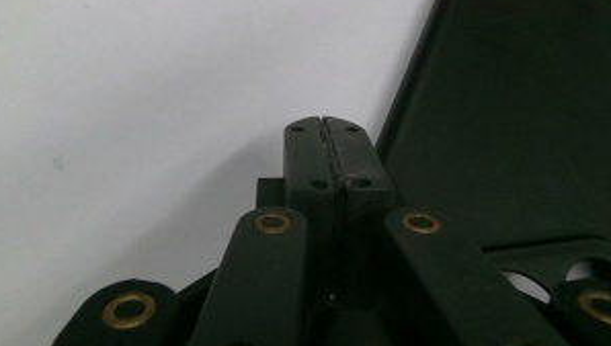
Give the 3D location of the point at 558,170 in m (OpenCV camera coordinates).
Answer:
(0.070, -0.001, 0.125)

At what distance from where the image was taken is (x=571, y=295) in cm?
6.0

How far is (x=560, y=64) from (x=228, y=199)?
0.351 feet

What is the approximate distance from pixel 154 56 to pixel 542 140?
111 millimetres

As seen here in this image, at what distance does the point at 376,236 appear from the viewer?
0.252 ft

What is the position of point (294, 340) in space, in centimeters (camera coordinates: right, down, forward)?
(-0.1, 1.9, 5.1)

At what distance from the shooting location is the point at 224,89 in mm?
121

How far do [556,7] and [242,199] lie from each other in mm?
117

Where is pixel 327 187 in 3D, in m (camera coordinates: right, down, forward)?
(0.004, 0.003, 0.081)

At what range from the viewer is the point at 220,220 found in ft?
0.36

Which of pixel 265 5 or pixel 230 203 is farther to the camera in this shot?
pixel 265 5

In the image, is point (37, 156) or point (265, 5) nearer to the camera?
point (37, 156)

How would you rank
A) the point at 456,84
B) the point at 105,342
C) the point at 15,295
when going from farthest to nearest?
the point at 456,84, the point at 15,295, the point at 105,342

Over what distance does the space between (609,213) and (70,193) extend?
0.461ft

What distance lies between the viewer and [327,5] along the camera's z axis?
136 millimetres

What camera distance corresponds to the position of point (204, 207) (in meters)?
0.11

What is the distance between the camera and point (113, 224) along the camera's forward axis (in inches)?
4.15

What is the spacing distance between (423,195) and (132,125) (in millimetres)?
75

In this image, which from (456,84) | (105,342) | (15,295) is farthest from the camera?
(456,84)

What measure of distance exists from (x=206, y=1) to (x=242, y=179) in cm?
5.6

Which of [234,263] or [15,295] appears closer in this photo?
[234,263]

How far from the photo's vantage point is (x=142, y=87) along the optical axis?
117mm

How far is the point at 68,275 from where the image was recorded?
100 mm
